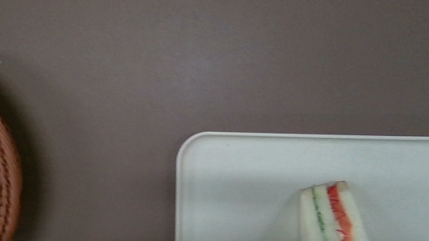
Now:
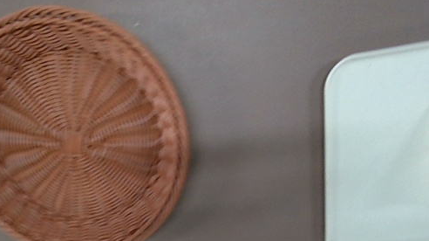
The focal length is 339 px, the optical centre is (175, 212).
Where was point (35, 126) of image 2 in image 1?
out of view
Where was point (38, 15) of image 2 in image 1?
out of view
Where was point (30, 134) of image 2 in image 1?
out of view
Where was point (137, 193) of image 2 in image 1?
out of view
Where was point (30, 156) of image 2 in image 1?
out of view
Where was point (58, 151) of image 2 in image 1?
out of view
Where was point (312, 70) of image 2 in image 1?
[170, 139]
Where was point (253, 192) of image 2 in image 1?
out of view
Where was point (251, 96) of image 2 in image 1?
[107, 154]
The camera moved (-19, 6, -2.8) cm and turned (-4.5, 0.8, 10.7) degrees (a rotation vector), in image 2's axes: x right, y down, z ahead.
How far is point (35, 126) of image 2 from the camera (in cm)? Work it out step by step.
In image 1: out of view, so can't triangulate
Depth ≈ 43.0 cm
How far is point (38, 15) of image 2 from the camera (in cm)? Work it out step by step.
In image 1: out of view, so can't triangulate
Depth ≈ 34.4 cm
